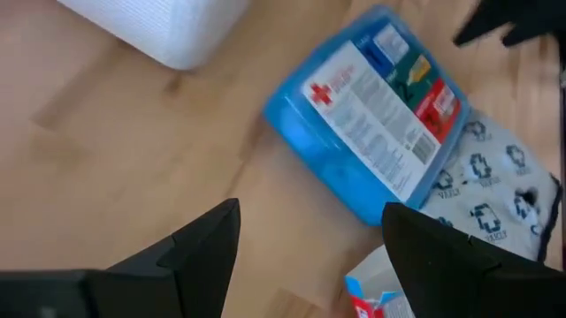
[request] Do you think point <436, 292> or point <253, 83> is closer to the camera?
[reply] Pretty sure it's point <436, 292>.
[request] depth from camera for point <62, 249>
I need it in inches.
[reply] I'd say 5.9 inches.
[request] Measured from the camera, is point <245, 94> farther than point <169, 34>? Write 1 for yes and 0 for no.
[reply] 1
[request] From this vantage point, how far off is point <52, 253> in inches?
[reply] Estimated at 5.8 inches.
[request] Depth of point <101, 147> from the viewer in inches?
[reply] About 6.7 inches from the camera.
[request] Can you estimate how far point <169, 34> is from point <101, 147> in inches?
[reply] About 3.1 inches.
